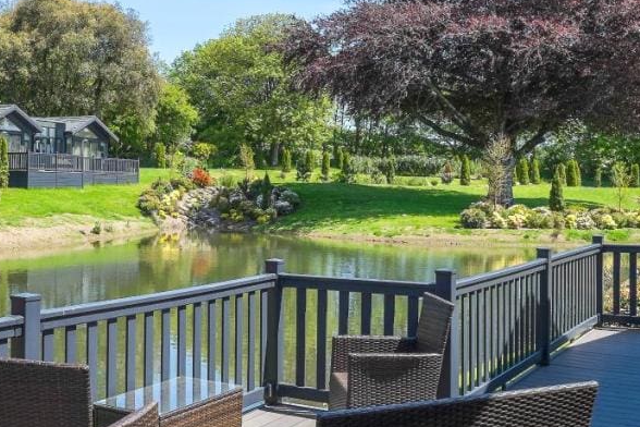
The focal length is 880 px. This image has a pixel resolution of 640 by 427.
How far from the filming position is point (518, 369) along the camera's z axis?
6913 mm

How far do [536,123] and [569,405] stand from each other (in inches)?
1087

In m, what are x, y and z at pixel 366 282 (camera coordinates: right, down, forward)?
(0.27, 0.41, 5.32)

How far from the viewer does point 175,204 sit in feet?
105

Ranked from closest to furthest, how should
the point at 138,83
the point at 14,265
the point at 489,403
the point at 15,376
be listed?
the point at 489,403, the point at 15,376, the point at 14,265, the point at 138,83

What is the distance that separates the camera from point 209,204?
32.7m

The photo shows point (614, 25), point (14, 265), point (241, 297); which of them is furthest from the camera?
point (614, 25)

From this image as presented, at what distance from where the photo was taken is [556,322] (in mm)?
7879

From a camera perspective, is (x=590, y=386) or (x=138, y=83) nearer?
(x=590, y=386)

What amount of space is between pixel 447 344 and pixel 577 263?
4.16 metres

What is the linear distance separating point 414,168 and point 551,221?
1470 centimetres

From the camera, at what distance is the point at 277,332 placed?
535 centimetres

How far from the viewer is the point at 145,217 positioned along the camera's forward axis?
30.9 metres

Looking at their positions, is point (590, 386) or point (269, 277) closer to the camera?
point (590, 386)

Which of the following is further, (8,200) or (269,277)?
(8,200)

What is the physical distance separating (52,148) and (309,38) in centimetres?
1410

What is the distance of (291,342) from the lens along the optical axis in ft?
34.1

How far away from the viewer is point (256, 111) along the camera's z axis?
46.8 metres

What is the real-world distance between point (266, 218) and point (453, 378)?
84.1ft

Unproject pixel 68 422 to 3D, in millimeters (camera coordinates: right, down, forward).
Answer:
(-812, 673, 2755)

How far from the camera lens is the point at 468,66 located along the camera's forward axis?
26677 mm

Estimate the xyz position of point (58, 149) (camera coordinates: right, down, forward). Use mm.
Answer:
(-11349, -2768, 36937)

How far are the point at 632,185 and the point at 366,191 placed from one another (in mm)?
11872
